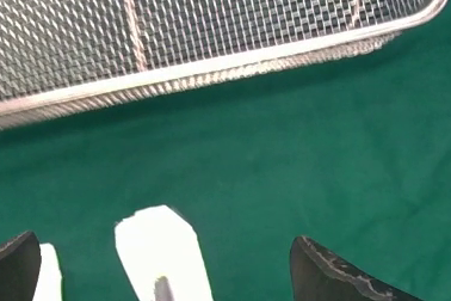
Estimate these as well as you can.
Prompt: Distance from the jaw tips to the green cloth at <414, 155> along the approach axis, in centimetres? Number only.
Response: 14.6

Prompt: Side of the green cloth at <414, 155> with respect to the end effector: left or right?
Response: right

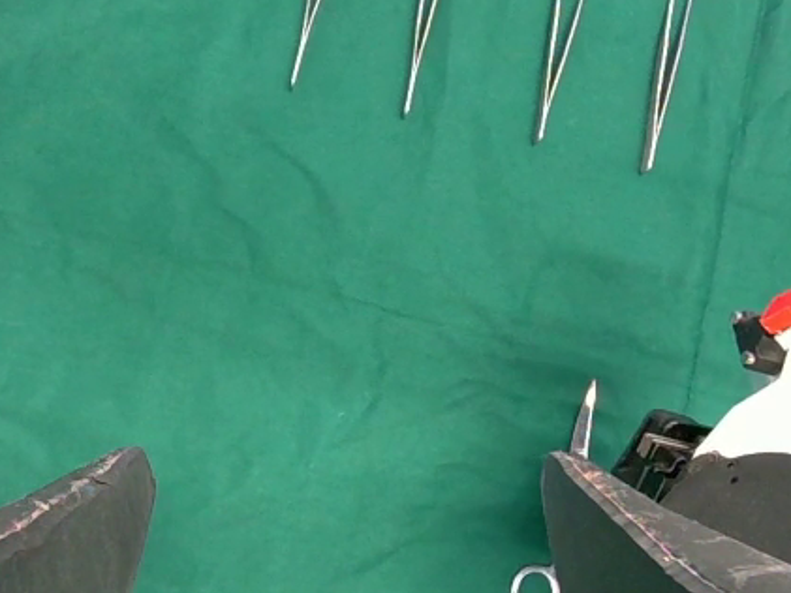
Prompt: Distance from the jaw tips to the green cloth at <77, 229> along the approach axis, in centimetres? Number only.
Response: 22.6

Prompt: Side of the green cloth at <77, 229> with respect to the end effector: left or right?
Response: left

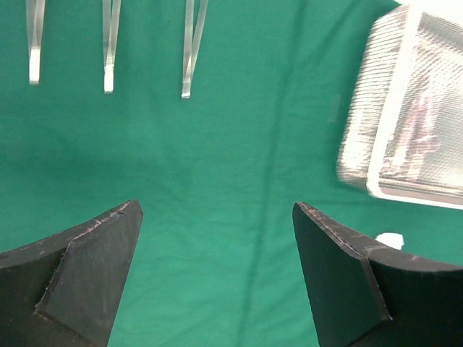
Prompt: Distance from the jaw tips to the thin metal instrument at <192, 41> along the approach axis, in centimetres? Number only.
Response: 22.6

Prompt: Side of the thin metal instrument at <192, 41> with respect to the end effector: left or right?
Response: left

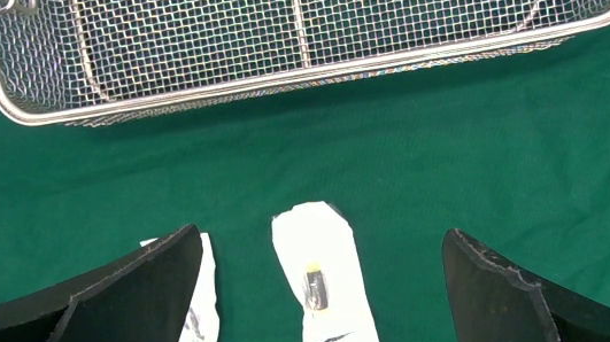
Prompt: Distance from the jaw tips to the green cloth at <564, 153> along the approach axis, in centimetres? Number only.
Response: 12.6

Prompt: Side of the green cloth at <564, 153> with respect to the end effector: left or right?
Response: right

